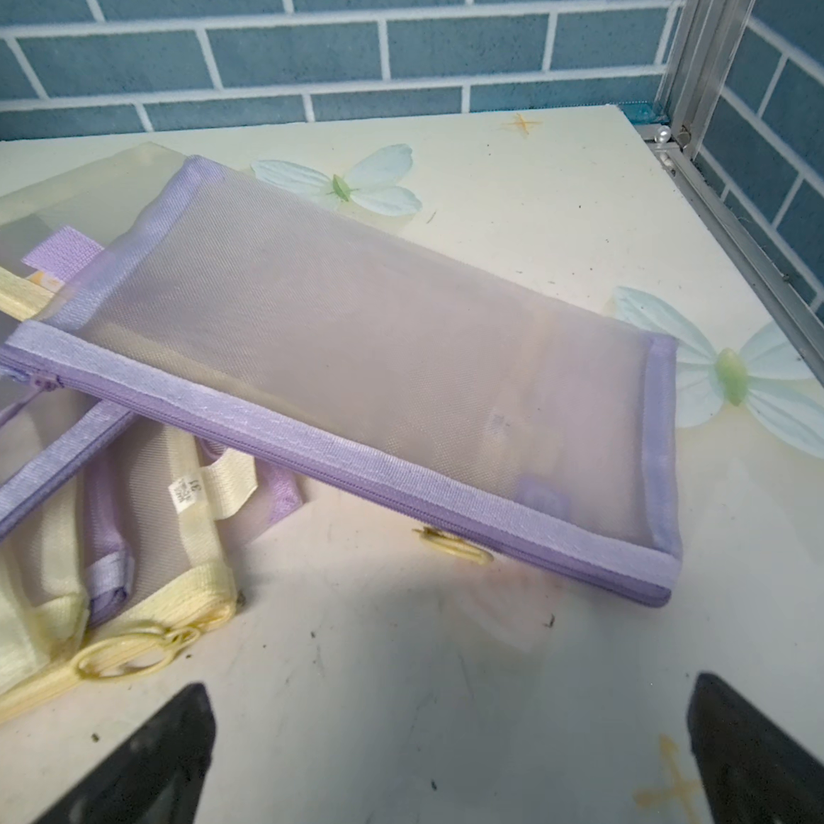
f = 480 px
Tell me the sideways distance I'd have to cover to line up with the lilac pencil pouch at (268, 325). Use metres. The off-center distance of the lilac pencil pouch at (268, 325) from the gripper centerline is 0.07 metres left.
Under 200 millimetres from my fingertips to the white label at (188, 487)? yes
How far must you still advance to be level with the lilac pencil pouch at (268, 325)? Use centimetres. The lilac pencil pouch at (268, 325) lies ahead of the gripper tips, along the gripper axis, by 11 centimetres.
